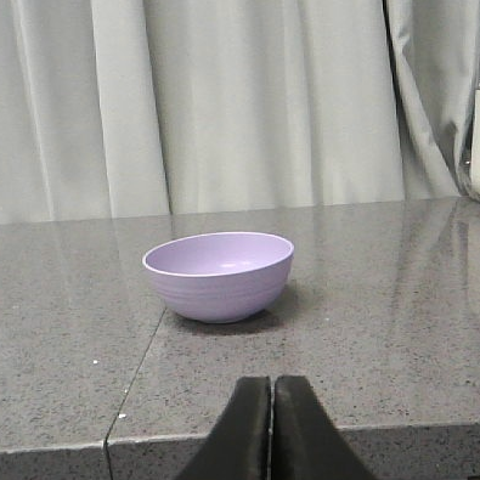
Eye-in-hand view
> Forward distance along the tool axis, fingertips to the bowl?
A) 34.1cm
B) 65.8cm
A)
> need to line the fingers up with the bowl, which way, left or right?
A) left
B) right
A)
